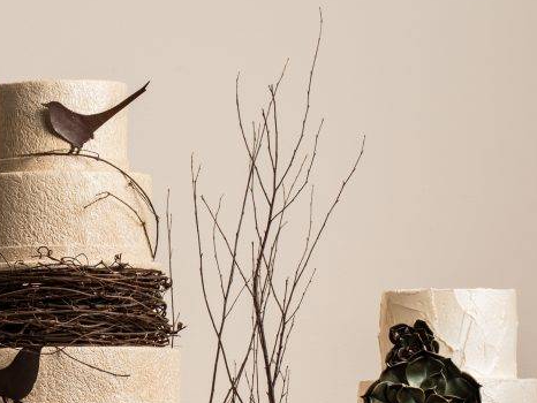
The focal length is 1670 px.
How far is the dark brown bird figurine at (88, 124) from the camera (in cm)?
265.2
